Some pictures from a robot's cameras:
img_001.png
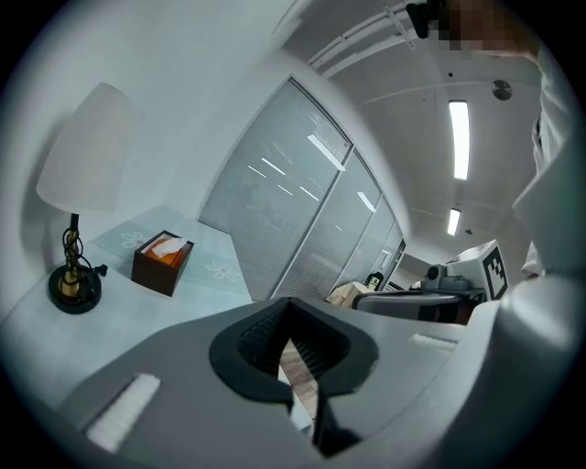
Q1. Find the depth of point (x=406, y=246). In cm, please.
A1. 370 cm

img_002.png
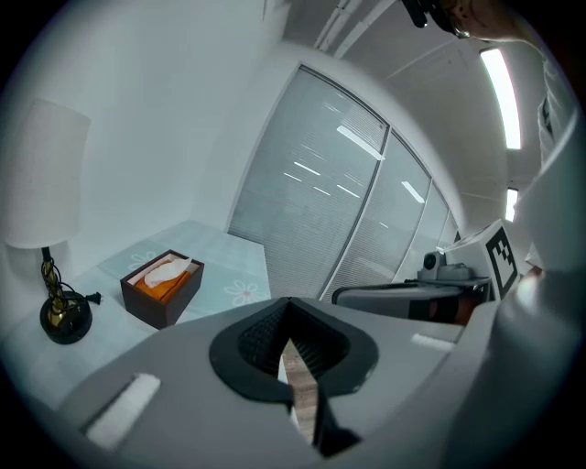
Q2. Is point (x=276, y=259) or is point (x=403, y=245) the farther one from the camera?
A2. point (x=403, y=245)

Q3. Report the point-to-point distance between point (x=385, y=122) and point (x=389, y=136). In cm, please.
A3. 16 cm

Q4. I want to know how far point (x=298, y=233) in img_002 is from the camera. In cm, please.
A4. 112 cm

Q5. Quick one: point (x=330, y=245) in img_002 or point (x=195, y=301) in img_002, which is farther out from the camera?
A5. point (x=330, y=245) in img_002

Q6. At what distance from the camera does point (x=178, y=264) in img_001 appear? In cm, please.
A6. 33 cm

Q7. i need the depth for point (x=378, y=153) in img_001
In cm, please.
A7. 179 cm

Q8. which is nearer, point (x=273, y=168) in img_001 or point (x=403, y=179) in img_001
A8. point (x=273, y=168) in img_001

